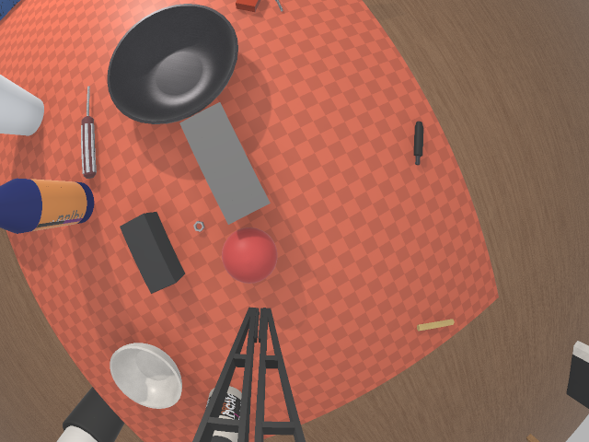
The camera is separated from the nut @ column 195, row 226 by 27 cm.
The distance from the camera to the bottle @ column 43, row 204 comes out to 17 cm.
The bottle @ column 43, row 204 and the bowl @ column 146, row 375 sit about 23 cm from each other.
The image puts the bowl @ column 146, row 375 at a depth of 27 cm.
